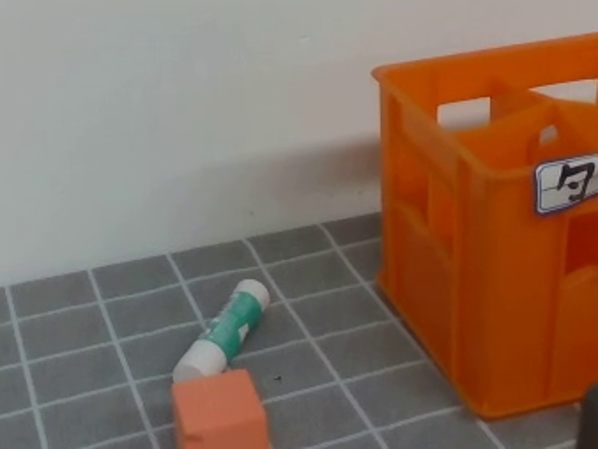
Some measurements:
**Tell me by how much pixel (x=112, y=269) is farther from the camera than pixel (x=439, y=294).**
128 millimeters

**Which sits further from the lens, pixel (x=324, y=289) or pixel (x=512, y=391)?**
pixel (x=324, y=289)

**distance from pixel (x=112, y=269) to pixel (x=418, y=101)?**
223 millimeters

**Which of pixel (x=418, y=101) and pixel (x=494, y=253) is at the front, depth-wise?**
pixel (x=494, y=253)

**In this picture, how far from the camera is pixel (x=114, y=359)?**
576 millimeters

